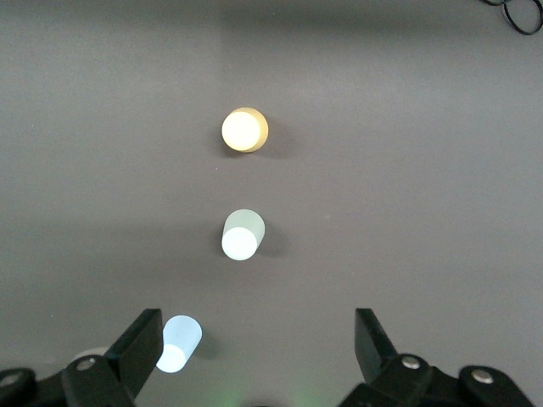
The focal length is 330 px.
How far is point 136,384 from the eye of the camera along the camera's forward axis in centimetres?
12.4

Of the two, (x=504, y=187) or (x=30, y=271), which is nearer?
(x=504, y=187)

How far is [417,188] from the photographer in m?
0.591

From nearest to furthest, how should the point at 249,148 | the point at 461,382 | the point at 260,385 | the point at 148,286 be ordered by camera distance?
the point at 461,382, the point at 249,148, the point at 148,286, the point at 260,385

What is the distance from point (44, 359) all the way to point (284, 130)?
0.678m

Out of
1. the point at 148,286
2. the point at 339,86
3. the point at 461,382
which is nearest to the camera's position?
the point at 461,382

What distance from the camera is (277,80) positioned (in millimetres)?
555

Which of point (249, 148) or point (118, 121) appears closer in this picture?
point (249, 148)

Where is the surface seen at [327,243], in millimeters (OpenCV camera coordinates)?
(101, 73, 615)

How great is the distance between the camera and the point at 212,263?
62.6 centimetres

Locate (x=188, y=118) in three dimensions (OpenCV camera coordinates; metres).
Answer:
(-0.148, -0.150, 0.569)

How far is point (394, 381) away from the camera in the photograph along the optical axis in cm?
9.7

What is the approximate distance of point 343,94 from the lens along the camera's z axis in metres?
0.558

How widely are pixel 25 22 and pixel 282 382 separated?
2.660ft

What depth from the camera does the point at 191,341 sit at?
606 millimetres

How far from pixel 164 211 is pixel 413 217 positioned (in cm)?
46.0

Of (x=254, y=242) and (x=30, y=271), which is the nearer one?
(x=254, y=242)

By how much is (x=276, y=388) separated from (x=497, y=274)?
49.8 centimetres

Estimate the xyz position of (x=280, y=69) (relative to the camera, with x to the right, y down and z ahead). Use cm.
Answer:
(1.1, -22.7, 55.1)

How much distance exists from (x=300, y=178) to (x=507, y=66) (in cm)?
39.3

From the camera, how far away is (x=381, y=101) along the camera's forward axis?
0.560 m

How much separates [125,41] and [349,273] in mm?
569

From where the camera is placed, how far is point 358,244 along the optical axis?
0.615 meters
